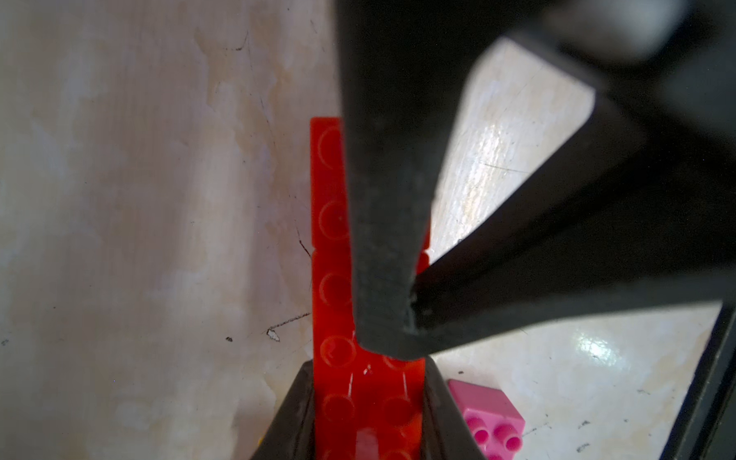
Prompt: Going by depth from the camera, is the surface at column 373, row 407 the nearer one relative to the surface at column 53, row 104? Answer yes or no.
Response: Yes.

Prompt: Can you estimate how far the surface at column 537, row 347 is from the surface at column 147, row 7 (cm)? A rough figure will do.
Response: 24

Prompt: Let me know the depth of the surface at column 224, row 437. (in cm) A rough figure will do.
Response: 14

